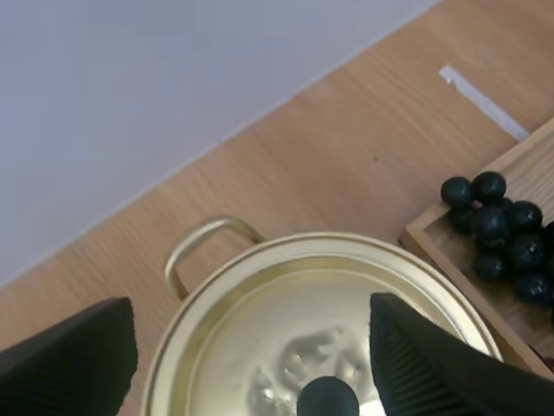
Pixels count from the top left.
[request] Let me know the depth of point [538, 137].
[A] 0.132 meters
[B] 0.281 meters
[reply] [B] 0.281 meters
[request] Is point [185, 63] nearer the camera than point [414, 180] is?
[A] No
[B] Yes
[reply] [B] Yes
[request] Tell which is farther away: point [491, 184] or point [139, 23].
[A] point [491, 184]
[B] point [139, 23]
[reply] [A] point [491, 184]
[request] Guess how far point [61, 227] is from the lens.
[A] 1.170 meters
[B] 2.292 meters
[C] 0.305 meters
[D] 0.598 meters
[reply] [C] 0.305 meters
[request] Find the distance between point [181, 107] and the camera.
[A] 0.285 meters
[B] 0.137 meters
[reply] [A] 0.285 meters
